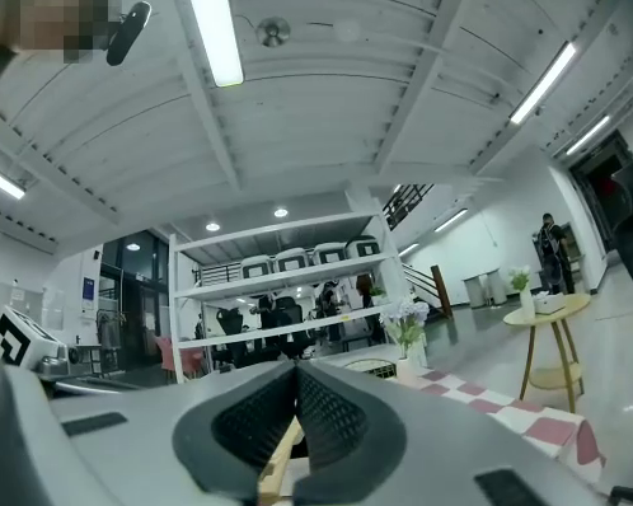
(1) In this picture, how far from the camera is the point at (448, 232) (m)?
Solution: 4.861m
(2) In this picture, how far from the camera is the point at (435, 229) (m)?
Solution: 5.030m
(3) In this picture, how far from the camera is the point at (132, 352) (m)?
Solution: 3.327m
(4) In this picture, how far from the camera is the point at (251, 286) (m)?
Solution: 1.578m
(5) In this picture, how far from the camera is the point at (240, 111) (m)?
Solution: 1.533m
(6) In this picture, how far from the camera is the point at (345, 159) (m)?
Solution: 2.514m
